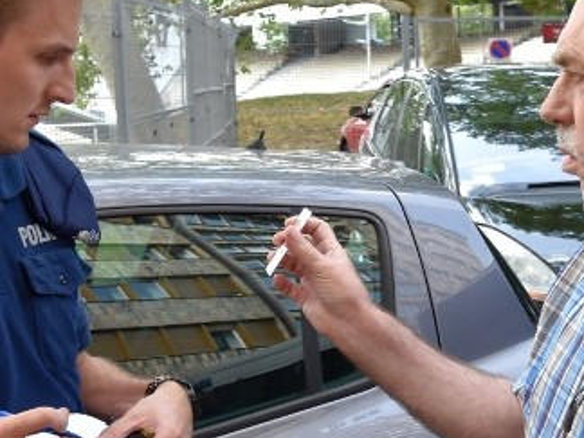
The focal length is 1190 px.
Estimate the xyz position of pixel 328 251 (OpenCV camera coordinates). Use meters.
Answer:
(0.07, 0.06, 2.17)

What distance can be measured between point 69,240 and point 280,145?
16.7 metres

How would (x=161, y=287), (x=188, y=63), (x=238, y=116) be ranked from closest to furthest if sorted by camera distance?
(x=161, y=287)
(x=188, y=63)
(x=238, y=116)

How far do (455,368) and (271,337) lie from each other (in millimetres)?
842

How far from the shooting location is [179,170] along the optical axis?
3.01 meters

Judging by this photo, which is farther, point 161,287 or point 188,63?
point 188,63

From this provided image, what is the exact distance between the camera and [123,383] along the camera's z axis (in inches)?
85.6

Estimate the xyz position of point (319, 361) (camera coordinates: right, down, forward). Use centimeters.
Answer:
(7, 34, 287)

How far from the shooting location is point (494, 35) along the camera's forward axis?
2286 centimetres

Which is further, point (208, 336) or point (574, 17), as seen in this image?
point (208, 336)

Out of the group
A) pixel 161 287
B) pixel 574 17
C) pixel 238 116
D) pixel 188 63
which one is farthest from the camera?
pixel 238 116

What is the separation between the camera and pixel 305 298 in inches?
85.6

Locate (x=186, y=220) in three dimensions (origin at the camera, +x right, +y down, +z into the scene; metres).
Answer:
(-0.25, 0.00, 2.86)

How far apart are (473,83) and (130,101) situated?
2791mm

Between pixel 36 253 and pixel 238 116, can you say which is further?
pixel 238 116

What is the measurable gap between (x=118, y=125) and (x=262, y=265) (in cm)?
612

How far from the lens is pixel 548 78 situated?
7535 mm

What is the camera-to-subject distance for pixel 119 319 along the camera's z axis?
2.73 m

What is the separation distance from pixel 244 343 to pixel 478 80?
16.7 feet

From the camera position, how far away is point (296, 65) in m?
20.3

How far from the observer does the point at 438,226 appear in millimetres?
3083

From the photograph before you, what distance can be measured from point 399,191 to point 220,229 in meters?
0.52

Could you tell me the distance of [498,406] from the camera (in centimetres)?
200
